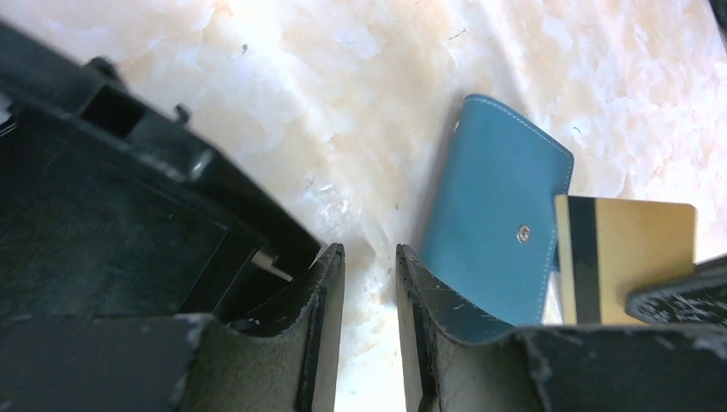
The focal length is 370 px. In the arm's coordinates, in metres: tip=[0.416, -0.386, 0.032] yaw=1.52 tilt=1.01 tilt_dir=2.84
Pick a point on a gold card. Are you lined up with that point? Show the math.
Gold card: at (624, 238)
Spot straight below the gripper: (359, 253)
Error right in the picture ≈ 0.112 m
Error up in the picture ≈ 0.007 m
Picture right, in the arm's axes = (cos(yaw), sin(yaw)) = (cos(1.52), sin(1.52)) = (0.051, 0.999)
Picture up, in the arm's axes = (-sin(yaw), cos(yaw)) = (-0.999, 0.051)
Move = error right · picture right + error up · picture up = 0.112 · (0.051, 0.999) + 0.007 · (-0.999, 0.051) = (-0.001, 0.112) m
Goal = tip + move = (0.416, -0.386) + (-0.001, 0.112) = (0.415, -0.274) m
Length of the move = √((-0.001)² + 0.112²) = 0.112 m
Lined up (within 0.02 m)? 0.112 ≥ 0.02, so no
